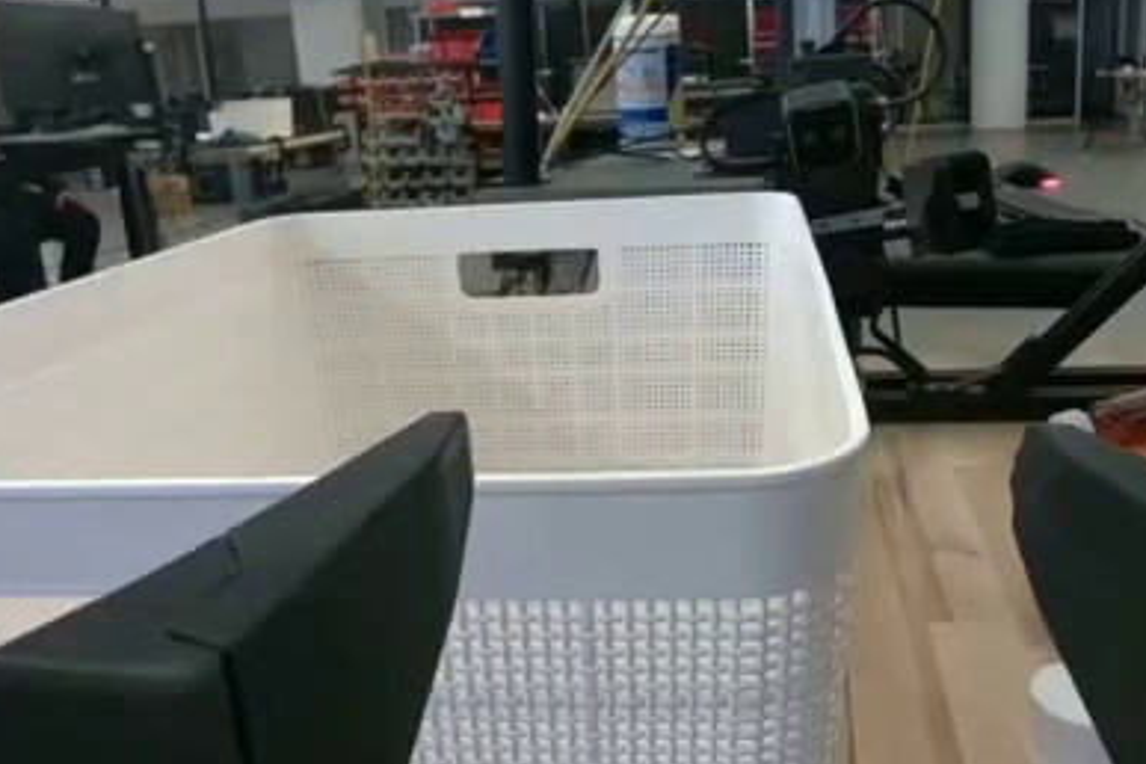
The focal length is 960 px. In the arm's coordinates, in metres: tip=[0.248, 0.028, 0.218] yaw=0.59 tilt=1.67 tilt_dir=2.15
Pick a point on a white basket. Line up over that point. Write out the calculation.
White basket: at (25, 451)
Going straight down, the gripper lands: below the picture
Offset right in the picture ≈ -0.237 m
Offset up in the picture ≈ 0.207 m
Picture right, in the arm's axes = (cos(yaw), sin(yaw)) = (cos(0.59), sin(0.59)) = (0.831, 0.556)
Picture up, in the arm's axes = (-sin(yaw), cos(yaw)) = (-0.556, 0.831)
Move = offset right × picture right + offset up × picture up = -0.237 × (0.831, 0.556) + 0.207 × (-0.556, 0.831) = (-0.312, 0.040) m
Target = tip + move = (0.248, 0.028) + (-0.312, 0.040) = (-0.064, 0.068) m
Distance to move = √((-0.312)² + 0.040²) = 0.315 m
Lined up before the move (within 0.02 m)? 0.315 ≥ 0.02, so no
